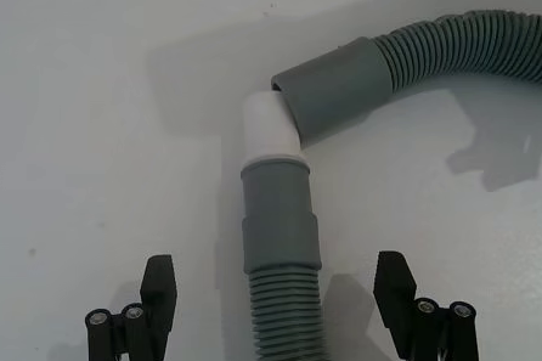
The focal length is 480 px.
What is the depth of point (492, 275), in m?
0.151
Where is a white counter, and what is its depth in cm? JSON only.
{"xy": [18, 102], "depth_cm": 15.5}
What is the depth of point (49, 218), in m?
0.143
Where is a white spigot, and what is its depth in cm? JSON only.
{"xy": [271, 124], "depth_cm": 14.3}
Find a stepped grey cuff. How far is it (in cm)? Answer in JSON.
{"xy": [278, 213], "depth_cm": 12.8}
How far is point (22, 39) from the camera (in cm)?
16.3
